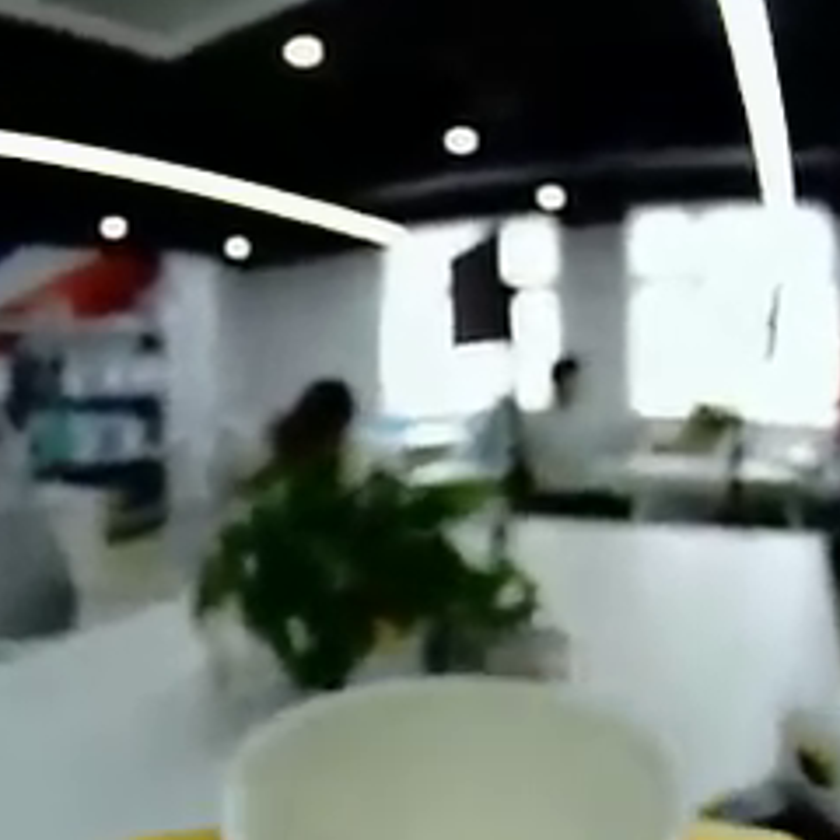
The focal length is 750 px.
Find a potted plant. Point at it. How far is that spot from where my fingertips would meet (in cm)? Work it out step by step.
Where the fingertips would meet: at (417, 799), depth ≈ 12.4 cm
Potted plant: at (341, 565), depth ≈ 75.5 cm
Ahead = object depth - fingertip depth = 75.5 - 12.4 = 63.1 cm
Right of the fingertips ≈ -9.0 cm
Down from the fingertips ≈ 0.4 cm
Straight-line distance = √(ahead² + right² + down²) = √(63.1² + (-9.0)² + 0.4²) = 63.7 cm
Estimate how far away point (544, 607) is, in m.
1.28
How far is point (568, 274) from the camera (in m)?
5.43
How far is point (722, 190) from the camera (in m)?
4.77
